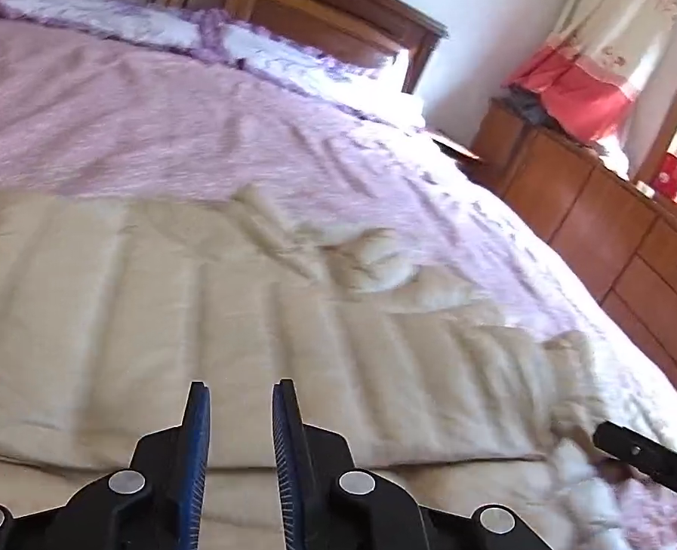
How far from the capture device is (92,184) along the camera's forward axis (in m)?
0.353

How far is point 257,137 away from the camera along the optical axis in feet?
2.290

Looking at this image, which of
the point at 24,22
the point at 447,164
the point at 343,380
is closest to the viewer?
the point at 343,380

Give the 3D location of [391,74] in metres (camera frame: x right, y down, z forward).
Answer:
(0.267, -0.887, 1.920)

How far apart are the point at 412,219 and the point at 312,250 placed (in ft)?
1.093

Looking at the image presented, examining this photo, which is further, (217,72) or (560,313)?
(217,72)

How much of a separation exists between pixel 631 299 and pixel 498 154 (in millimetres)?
1047

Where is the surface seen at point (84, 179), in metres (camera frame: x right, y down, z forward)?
(-0.221, -0.088, 0.357)

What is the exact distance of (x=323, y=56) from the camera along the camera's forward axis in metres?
1.702

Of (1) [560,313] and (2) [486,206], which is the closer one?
(1) [560,313]

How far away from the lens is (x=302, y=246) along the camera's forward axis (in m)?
0.379

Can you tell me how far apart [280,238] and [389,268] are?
0.103 meters

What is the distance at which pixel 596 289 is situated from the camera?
1.642 meters

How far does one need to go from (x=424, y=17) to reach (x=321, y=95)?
950 mm

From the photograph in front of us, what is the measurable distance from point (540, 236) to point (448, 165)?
780 mm

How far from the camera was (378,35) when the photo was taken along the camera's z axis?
72.53 inches

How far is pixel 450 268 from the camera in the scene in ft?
1.914

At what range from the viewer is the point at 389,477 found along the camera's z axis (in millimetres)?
221

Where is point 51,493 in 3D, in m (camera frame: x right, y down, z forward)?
(-0.099, 0.080, 0.129)

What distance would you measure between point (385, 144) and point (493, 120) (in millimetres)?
1379

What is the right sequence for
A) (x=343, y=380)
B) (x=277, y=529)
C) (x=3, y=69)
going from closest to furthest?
(x=277, y=529) < (x=343, y=380) < (x=3, y=69)

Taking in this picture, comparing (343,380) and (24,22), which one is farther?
(24,22)

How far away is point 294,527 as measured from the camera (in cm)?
7.2
